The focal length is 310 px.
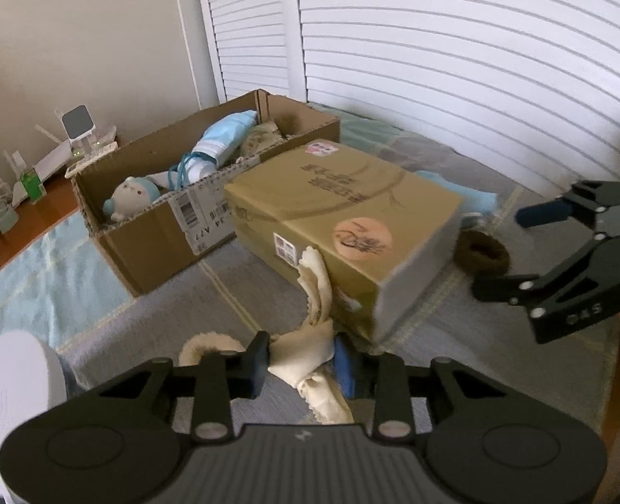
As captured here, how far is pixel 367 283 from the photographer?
0.141 metres

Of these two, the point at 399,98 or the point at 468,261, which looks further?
the point at 399,98

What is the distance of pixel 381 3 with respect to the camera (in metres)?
0.300

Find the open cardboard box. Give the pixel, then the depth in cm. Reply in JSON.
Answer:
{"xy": [155, 238], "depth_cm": 19.6}

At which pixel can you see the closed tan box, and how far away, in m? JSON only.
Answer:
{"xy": [344, 235], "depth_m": 0.156}

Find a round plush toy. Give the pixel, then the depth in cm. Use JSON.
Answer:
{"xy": [129, 195], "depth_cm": 22.3}

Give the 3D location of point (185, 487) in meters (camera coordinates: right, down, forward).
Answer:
(-0.022, 0.041, 0.040)

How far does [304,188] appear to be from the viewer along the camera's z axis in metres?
0.187

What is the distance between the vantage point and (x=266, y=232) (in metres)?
0.193

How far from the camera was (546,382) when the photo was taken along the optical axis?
0.140 meters

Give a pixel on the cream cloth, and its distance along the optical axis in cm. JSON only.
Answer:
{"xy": [306, 356], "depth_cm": 13.7}

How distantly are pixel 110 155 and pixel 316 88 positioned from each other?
367mm

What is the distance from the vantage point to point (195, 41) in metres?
0.717

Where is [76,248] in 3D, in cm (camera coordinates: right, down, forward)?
(-24.8, -0.7, 26.5)

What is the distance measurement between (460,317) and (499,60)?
0.901ft

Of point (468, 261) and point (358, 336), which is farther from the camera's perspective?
point (468, 261)

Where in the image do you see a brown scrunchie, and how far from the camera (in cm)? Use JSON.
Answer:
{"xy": [480, 252], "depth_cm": 20.7}

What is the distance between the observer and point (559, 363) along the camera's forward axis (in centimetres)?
14.6

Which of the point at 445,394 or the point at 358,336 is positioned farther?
the point at 358,336

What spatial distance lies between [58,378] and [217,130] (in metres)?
0.237

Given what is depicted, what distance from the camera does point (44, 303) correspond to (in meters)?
0.214

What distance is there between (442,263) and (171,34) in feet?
3.037
